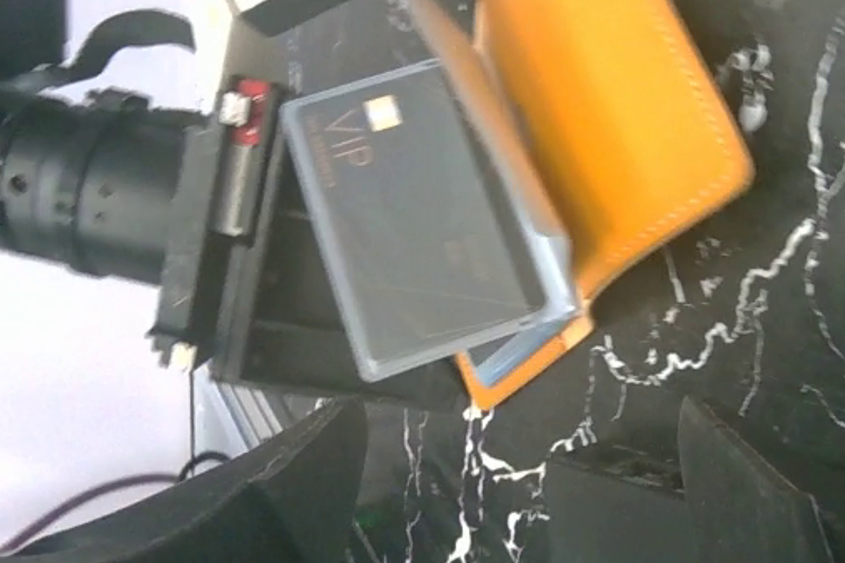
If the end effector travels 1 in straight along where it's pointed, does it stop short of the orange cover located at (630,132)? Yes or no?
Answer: yes
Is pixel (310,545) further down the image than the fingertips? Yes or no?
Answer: yes
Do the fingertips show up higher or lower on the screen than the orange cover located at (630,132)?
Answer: lower
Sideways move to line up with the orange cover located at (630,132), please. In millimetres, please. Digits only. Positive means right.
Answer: 26
